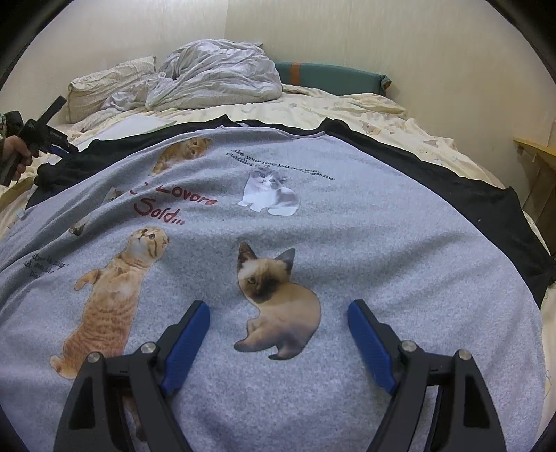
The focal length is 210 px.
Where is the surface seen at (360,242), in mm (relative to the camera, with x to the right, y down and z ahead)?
(55, 0, 136)

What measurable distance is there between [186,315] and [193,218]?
78 mm

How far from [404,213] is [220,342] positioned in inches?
6.76

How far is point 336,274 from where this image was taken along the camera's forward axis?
121mm

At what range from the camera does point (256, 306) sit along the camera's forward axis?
0.109 metres

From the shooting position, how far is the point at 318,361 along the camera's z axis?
3.47 inches

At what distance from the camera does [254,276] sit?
0.119 meters

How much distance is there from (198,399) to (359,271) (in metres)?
0.111

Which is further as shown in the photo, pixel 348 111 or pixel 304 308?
pixel 348 111

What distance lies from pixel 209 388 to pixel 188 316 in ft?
0.113

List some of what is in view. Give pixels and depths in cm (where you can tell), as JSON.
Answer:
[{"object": "printed brown kitten", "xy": [278, 306], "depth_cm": 10.9}, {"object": "pillow", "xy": [107, 83]}, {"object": "crumpled duvet", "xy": [215, 76], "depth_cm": 61.4}, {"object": "bed", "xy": [399, 114], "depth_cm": 68.7}, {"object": "grey cat-print shirt", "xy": [365, 243], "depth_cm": 13.5}]

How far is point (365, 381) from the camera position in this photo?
78 millimetres

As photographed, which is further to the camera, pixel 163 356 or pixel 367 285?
pixel 367 285

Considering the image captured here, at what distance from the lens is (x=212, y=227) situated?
137 millimetres

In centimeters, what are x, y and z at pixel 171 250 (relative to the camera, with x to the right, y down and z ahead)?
(-6.7, 0.5, 12.2)

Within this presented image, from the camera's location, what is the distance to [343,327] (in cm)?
10.2

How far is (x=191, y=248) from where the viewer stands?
0.407 ft

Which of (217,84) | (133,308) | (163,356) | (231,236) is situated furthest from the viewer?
(217,84)
